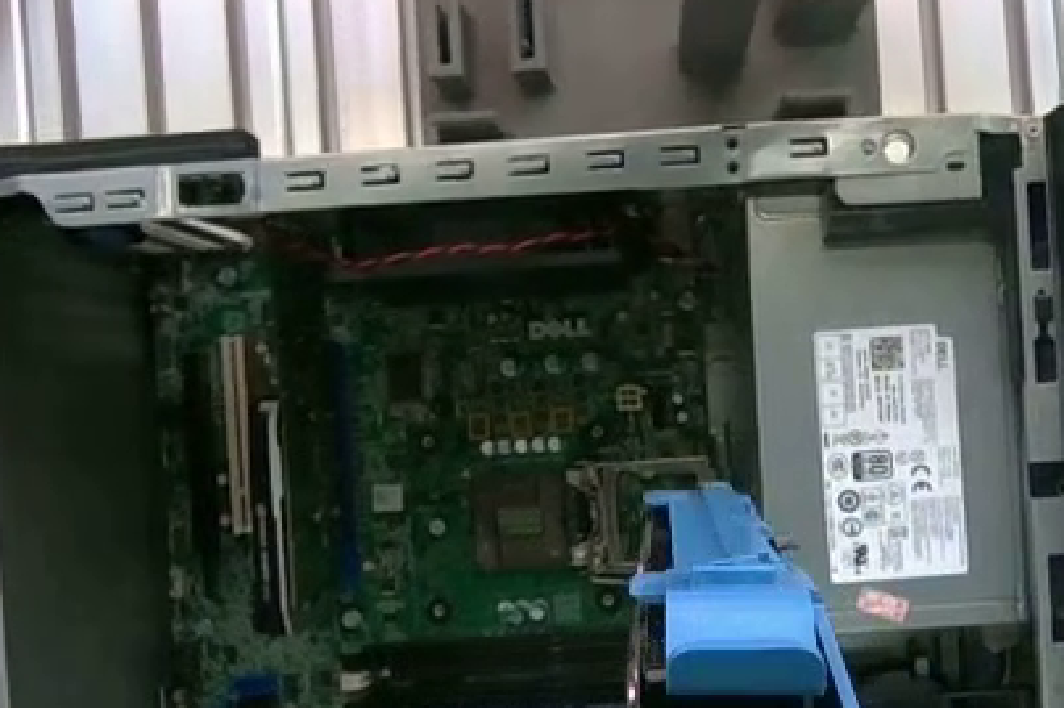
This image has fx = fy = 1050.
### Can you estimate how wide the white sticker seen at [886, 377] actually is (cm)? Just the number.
4

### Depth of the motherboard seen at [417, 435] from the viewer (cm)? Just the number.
46

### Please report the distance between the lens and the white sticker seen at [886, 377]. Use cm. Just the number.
32

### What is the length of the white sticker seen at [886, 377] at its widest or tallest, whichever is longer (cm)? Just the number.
8

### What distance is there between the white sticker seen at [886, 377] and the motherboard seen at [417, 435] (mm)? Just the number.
227

